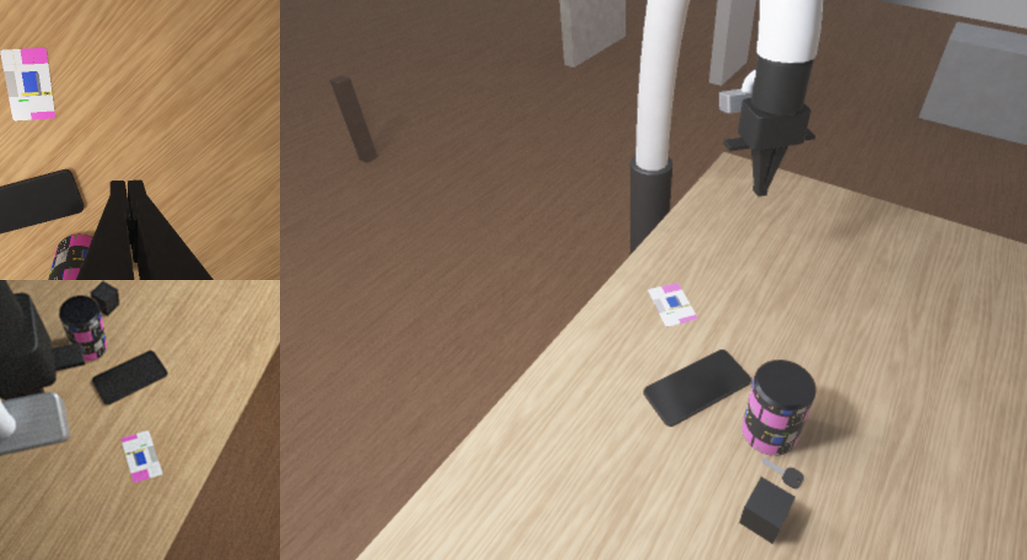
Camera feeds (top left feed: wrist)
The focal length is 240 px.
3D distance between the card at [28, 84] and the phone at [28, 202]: 16 cm
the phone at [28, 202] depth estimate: 33 cm
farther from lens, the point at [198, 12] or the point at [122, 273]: The point at [198, 12]
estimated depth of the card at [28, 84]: 28 cm
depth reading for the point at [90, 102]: 30 cm
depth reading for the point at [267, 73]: 32 cm
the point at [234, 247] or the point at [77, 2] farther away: The point at [234, 247]
